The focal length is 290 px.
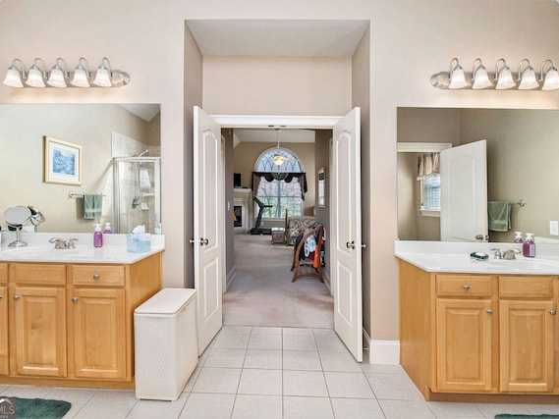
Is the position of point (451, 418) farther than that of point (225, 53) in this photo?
No

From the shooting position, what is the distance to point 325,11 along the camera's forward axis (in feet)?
7.91

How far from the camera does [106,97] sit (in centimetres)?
240

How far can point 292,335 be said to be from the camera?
2838 millimetres

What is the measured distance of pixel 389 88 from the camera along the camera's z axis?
7.97 ft

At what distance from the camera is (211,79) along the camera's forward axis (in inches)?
114

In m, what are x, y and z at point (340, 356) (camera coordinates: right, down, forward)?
(0.51, 1.24, 2.45)

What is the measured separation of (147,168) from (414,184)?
7.34 feet

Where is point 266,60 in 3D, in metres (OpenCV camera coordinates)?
(-0.13, -1.51, 2.91)

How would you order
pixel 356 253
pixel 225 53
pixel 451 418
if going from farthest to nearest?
1. pixel 225 53
2. pixel 356 253
3. pixel 451 418

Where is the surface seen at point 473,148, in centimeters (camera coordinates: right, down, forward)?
(156, -49, 241)

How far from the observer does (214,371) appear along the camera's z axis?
2.18 metres

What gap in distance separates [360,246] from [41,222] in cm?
269

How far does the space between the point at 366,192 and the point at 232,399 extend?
1851mm

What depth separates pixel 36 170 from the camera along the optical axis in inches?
93.7

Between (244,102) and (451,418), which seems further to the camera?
(244,102)

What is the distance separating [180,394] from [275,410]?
641mm

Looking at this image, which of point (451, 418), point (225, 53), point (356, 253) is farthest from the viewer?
point (225, 53)

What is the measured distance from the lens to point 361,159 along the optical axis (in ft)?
8.56

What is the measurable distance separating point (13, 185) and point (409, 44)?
3535 mm

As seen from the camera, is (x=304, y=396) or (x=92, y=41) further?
(x=92, y=41)

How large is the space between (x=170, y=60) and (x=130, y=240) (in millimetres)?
1529

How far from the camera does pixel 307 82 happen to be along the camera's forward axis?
2912 millimetres
